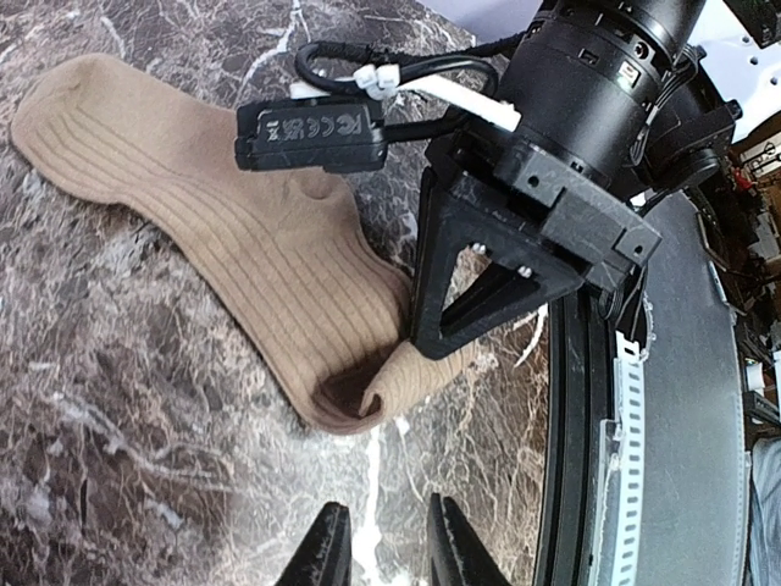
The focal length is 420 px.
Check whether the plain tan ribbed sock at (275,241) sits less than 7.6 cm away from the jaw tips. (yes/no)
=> No
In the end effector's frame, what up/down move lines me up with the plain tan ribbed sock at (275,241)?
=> Up: 3.6 cm
